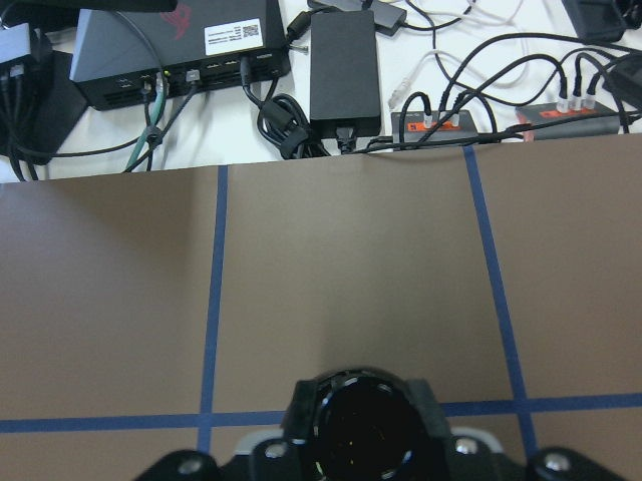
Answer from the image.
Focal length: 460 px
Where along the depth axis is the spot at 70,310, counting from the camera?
0.409 meters.
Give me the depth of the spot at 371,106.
0.531 meters.
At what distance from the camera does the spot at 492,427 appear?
0.340 meters.
